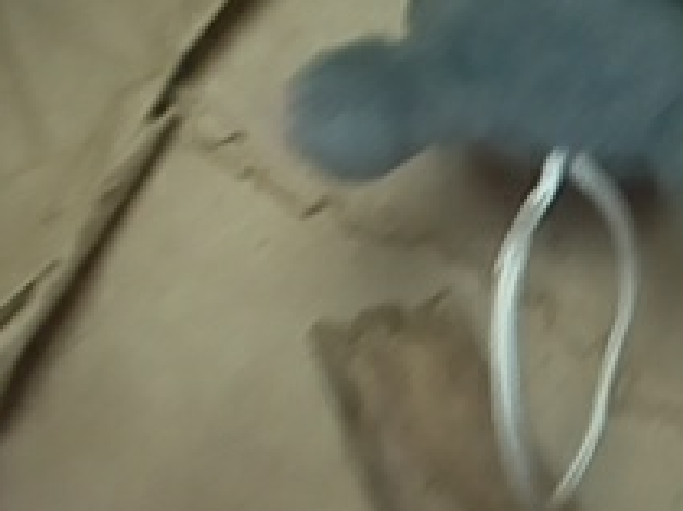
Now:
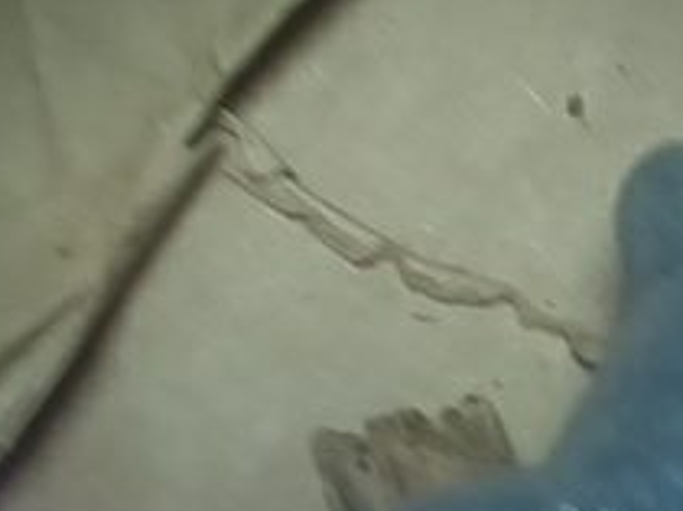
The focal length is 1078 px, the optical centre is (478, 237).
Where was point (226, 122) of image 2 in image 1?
[180, 95]
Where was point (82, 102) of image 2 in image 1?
[55, 82]
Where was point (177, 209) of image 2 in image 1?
[144, 172]
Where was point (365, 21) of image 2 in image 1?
out of view
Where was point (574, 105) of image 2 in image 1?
hidden
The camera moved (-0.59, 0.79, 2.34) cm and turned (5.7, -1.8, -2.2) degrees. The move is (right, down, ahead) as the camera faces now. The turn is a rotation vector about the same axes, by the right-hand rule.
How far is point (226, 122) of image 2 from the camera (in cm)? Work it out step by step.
Same point in image 1: (180, 95)
Lens distortion: small
With the camera's turn undone = (180, 95) rotated by (-5.7, 1.8, 2.2) degrees = (222, 193)
Shift in y = 193 - 122 = 71 px
Pixels from centre = 193 - 237 = -44 px
Depth = (focal length * move down - pixels from centre * move ahead) / shift = (1078 * 0.79 - (-44) * 2.34) / 71 = (851.62 - (-102.96)) / 71 = 954.58 / 71 = 13.4 cm
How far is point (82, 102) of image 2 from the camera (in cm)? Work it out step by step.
Same point in image 1: (55, 82)
Lens distortion: small
With the camera's turn undone = (55, 82) rotated by (-5.7, 1.8, 2.2) degrees = (102, 176)
Shift in y = 176 - 102 = 74 px
Pixels from centre = 176 - 237 = -61 px
Depth = (focal length * move down - pixels from centre * move ahead) / shift = (1078 * 0.79 - (-61) * 2.34) / 74 = (851.62 - (-142.74)) / 74 = 994.36 / 74 = 13.4 cm
